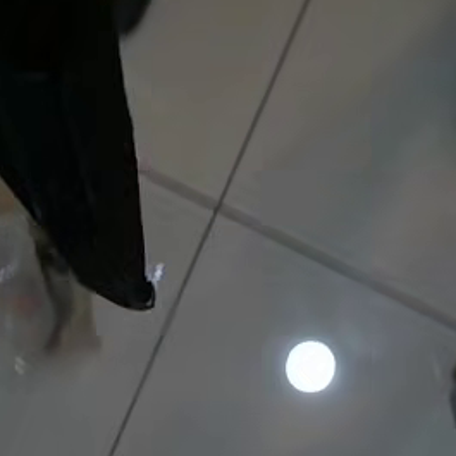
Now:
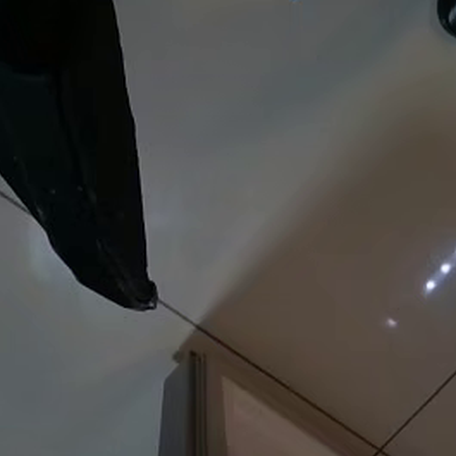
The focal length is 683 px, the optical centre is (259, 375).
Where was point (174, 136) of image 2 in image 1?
[420, 120]
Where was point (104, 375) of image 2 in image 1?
[373, 412]
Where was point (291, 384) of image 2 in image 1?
out of view
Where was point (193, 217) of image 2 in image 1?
[453, 207]
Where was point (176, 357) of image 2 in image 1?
out of view
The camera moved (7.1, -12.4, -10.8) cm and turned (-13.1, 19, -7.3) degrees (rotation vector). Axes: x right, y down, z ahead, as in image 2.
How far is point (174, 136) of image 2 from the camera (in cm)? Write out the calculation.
In image 1: (420, 120)
Lens distortion: small
With the camera's turn undone = (420, 120) rotated by (13.1, -19, 7.3) degrees = (240, -56)
Shift in y = -56 - 136 = -192 px
Pixels from centre = -56 - 375 = -431 px
Depth = (focal length × move down - pixels from centre × move ahead) / shift = (683 × (-12.4) - (-431) × (-10.8)) / (-192) = (-8469.2 - 4654.8) / (-192) = -13124 / (-192) = 68.4 cm
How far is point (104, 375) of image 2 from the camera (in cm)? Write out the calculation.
In image 1: (373, 412)
Lens distortion: small
With the camera's turn undone = (373, 412) rotated by (13.1, -19, 7.3) degrees = (149, 253)
Shift in y = 253 - 375 = -122 px
Pixels from centre = 253 - 375 = -122 px
Depth = (focal length × move down - pixels from centre × move ahead) / shift = (683 × (-12.4) - (-122) × (-10.8)) / (-122) = (-8469.2 - 1317.6) / (-122) = -9786.8 / (-122) = 80.2 cm
